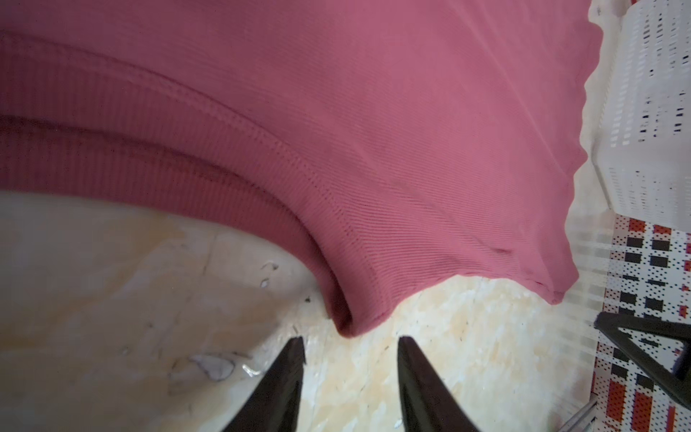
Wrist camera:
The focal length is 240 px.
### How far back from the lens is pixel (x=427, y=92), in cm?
14 centimetres

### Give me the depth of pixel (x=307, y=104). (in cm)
10 centimetres

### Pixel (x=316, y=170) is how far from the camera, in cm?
11 centimetres

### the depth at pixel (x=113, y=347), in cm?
8 centimetres

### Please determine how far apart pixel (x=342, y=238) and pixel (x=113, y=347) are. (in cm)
8 centimetres

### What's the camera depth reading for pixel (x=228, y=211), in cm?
9 centimetres

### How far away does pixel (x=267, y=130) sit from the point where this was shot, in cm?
9 centimetres

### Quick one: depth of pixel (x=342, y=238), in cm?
11 centimetres

